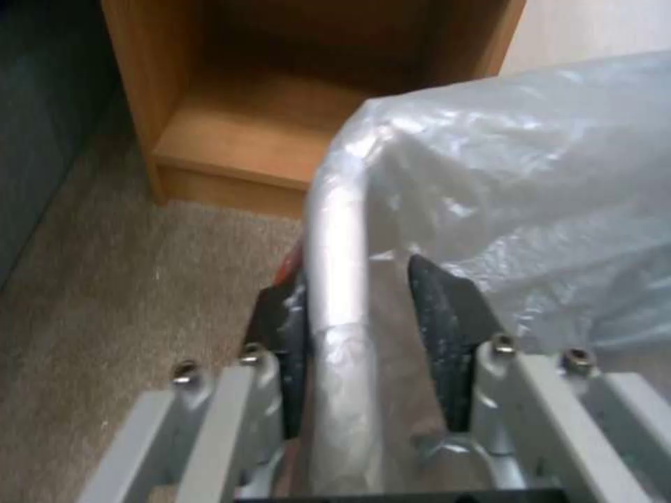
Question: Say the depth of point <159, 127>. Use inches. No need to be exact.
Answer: Approximately 17 inches.

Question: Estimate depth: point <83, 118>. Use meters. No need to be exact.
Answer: Approximately 0.50 meters.

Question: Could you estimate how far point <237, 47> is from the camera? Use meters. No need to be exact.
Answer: Approximately 0.57 meters.

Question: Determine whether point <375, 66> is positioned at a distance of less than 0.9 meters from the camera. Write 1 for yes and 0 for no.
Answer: 1

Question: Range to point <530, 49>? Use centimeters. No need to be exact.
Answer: Approximately 65 centimeters.

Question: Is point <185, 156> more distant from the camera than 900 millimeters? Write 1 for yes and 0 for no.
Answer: 0

